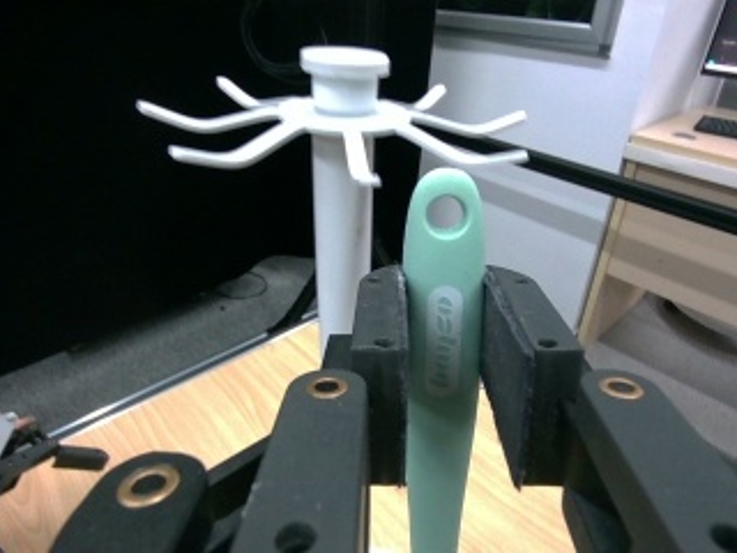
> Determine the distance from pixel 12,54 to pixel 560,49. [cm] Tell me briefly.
Taking depth into account, pixel 12,54 and pixel 560,49 are 128.5 centimetres apart.
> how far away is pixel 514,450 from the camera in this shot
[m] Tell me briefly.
Pixel 514,450 lies at roughly 0.080 metres from the camera.
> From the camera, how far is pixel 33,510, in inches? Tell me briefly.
Pixel 33,510 lies at roughly 19.2 inches from the camera.
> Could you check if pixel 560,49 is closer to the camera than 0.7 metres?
no
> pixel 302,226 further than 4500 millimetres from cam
no
